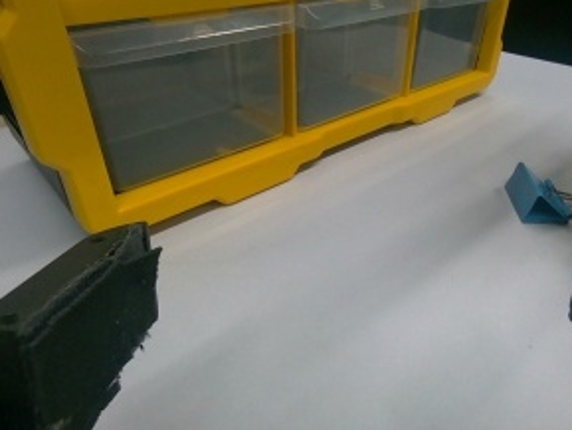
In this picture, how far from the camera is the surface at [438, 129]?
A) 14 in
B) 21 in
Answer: A
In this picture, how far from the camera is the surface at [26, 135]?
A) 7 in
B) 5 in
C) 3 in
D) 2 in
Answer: A
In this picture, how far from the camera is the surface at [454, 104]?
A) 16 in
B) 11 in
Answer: A
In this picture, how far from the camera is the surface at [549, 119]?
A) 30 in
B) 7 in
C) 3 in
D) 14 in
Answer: D
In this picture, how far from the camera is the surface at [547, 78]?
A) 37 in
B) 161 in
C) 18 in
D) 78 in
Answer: C
